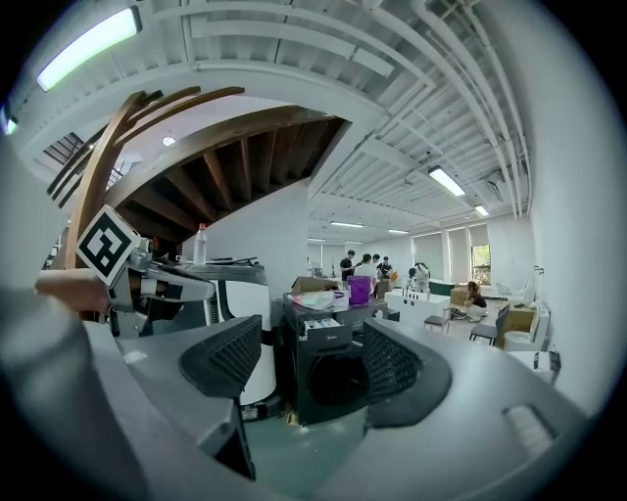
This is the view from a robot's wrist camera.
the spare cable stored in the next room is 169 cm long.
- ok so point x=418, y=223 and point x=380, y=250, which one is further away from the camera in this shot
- Point x=380, y=250.
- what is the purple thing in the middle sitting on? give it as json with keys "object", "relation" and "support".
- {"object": "purple bag-like item", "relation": "on", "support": "dark cabinet-like unit"}
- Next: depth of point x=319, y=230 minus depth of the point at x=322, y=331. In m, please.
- 4.07 metres.
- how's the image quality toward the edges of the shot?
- it's blurry and warped near the edges, with dark corners from the fisheye lens.
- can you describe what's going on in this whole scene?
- it's a fisheye view of a big white workshop or lab-like room, with dark gripper fingers in the foreground. a wooden staircase rises on the left, and there's a dark cabinet-like unit with stuff piled on top in the middle. further back a few people are standing together, and someone else is sitting low down on the right.
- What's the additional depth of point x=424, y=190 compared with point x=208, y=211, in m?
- 0.94 metres.
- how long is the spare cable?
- 169 cm
